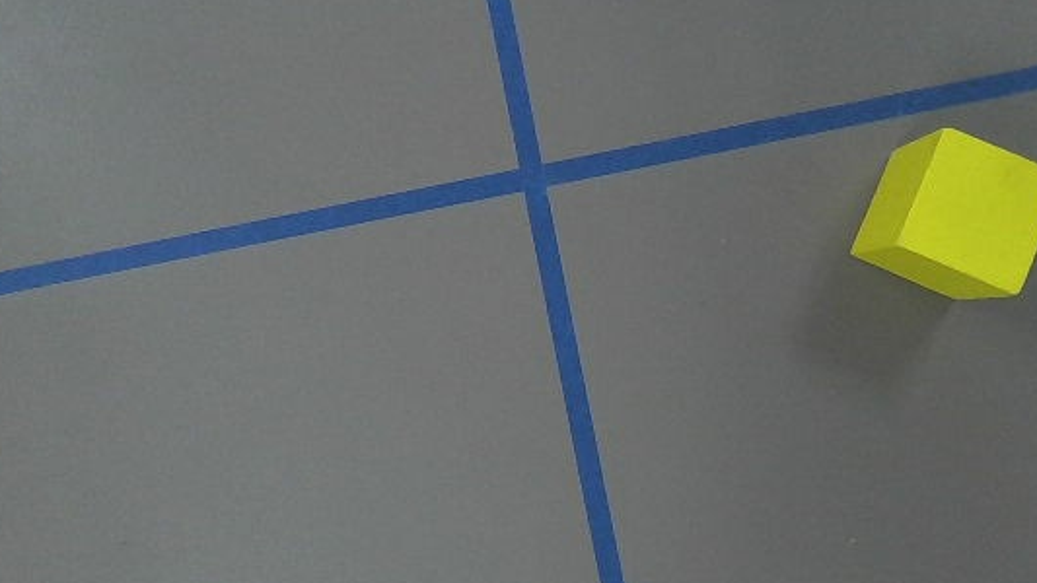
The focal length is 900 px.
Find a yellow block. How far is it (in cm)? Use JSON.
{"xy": [960, 212], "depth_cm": 34.0}
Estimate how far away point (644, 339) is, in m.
0.394
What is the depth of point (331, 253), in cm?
39.7
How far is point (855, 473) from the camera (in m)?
0.391
